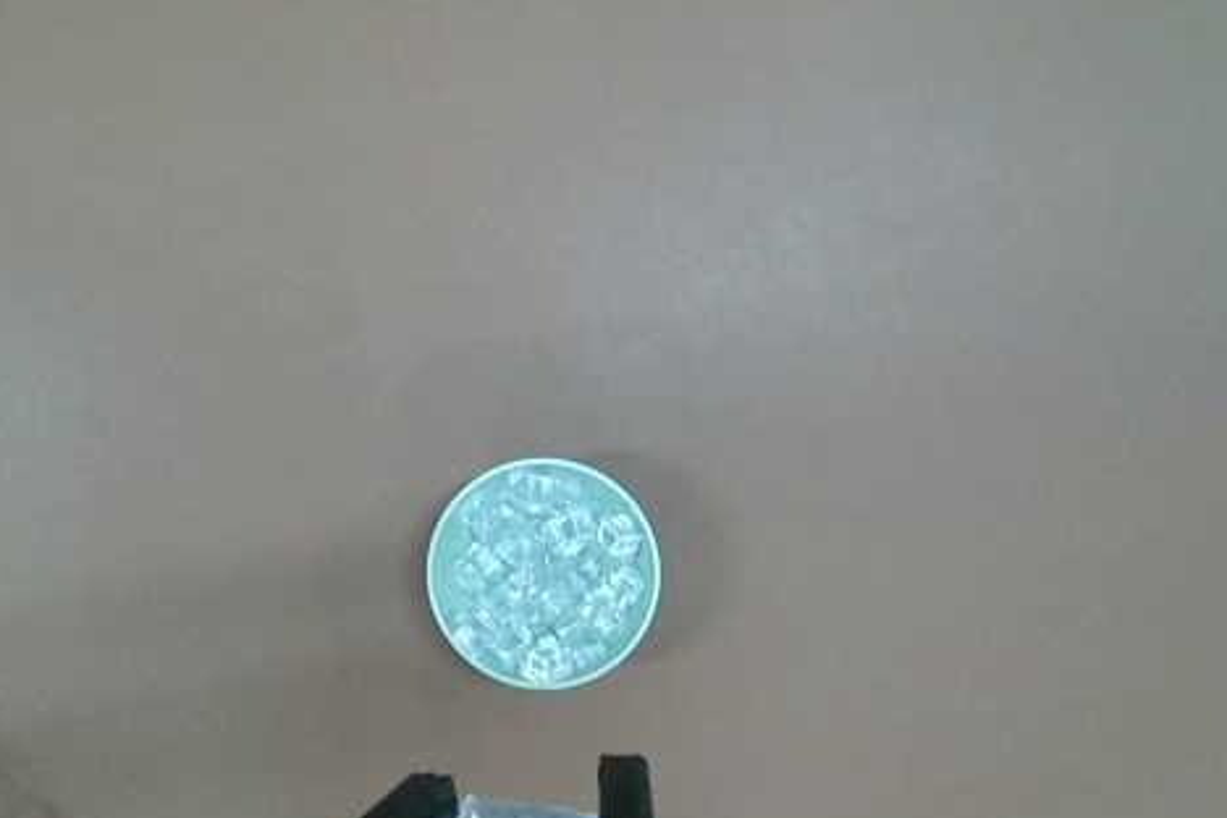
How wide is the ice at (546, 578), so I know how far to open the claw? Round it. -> I'd say 11 cm.
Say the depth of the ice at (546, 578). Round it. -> Roughly 60 cm.
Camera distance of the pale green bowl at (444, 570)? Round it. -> It's roughly 60 cm from the lens.
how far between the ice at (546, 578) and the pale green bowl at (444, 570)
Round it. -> 6 cm
